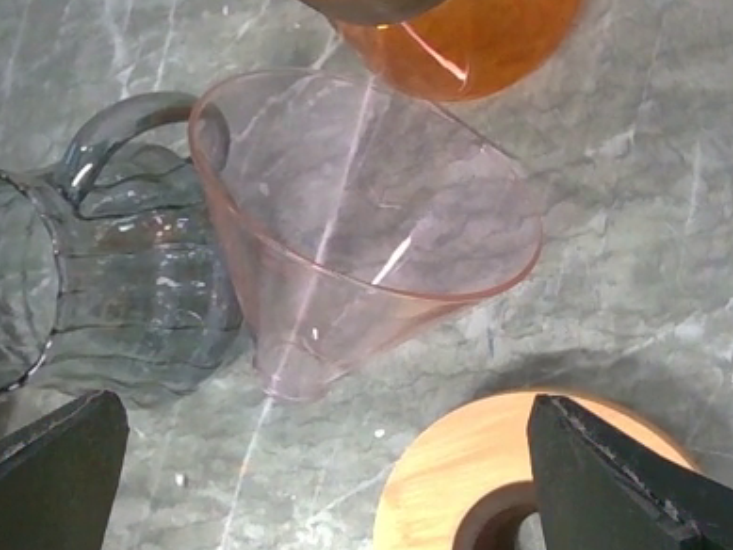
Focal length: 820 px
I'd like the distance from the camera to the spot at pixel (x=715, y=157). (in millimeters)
265 millimeters

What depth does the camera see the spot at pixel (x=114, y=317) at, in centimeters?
27.5 centimeters

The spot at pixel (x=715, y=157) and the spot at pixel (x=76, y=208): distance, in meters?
0.208 meters

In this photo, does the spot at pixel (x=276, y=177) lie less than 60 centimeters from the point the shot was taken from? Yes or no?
yes

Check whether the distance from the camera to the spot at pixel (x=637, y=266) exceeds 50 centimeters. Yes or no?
no

